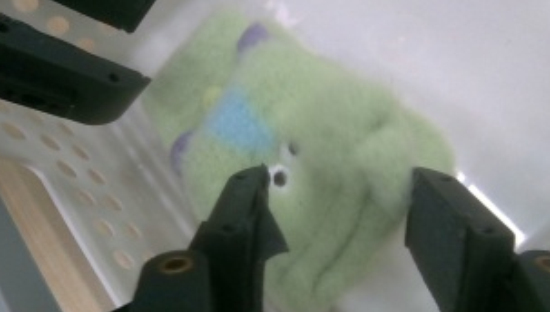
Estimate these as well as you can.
### If I'm looking through this camera, how far away is the spot at pixel x=463, y=204?
0.072 m.

### The spot at pixel x=82, y=117 and the spot at pixel x=186, y=15: which one is nearer to the camera?
The spot at pixel x=82, y=117.

### Could you estimate how far the spot at pixel x=66, y=187 is from the camera?
0.149 m.

### What's the range from the camera to the spot at pixel x=494, y=182?
0.144 m.

### Depth estimate for the spot at pixel x=429, y=117, please.
0.158 m.

